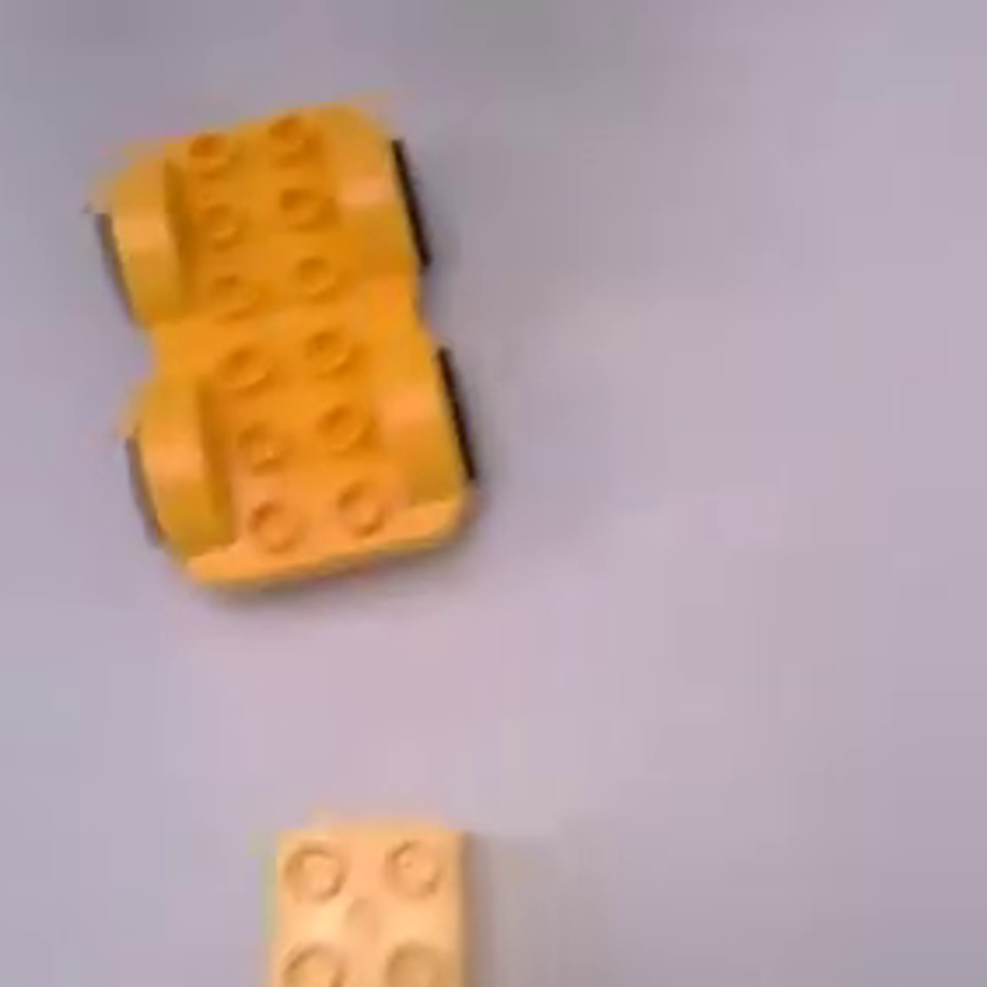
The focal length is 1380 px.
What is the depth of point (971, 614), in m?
0.257
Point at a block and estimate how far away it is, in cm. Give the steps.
Position in the image: (372, 974)
Endpoints: (267, 973), (470, 969)
Size in pixels = √((470 − 267)² + (973 − 969)²) = 203 px
Actual size ≈ 3.3 cm
Distance from the camera = focal length × actual size ÷ size in pixels = 1380 × 3.3 ÷ 203 = 22.4 cm
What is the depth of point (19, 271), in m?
0.288
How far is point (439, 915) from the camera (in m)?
0.223
